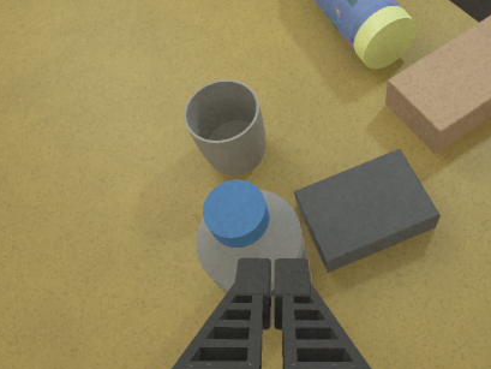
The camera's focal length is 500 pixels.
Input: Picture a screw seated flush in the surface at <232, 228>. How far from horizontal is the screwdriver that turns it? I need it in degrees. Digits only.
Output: 90
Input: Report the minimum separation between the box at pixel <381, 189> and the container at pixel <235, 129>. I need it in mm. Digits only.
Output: 43
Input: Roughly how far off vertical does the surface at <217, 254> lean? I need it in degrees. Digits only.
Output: 33
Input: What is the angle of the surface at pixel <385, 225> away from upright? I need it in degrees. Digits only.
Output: 90
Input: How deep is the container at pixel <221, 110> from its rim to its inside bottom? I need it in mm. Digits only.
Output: 45
